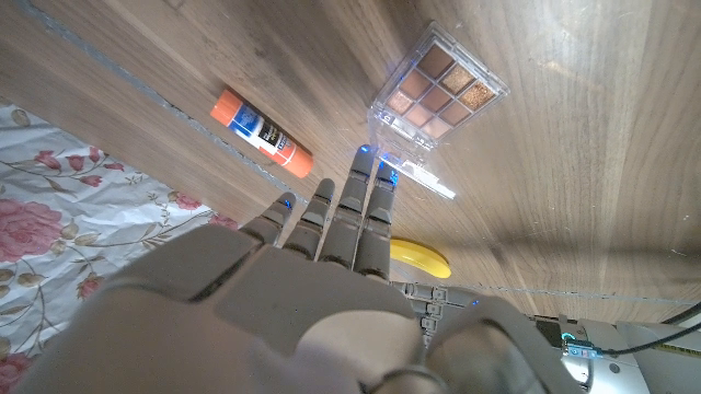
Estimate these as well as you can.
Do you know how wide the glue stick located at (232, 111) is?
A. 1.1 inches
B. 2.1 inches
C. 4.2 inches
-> A.
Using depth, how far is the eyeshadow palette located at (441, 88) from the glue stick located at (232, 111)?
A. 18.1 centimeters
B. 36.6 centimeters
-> A.
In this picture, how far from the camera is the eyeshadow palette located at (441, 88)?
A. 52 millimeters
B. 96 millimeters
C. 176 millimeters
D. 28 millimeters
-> C.
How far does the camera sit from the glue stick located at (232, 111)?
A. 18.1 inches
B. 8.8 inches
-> B.
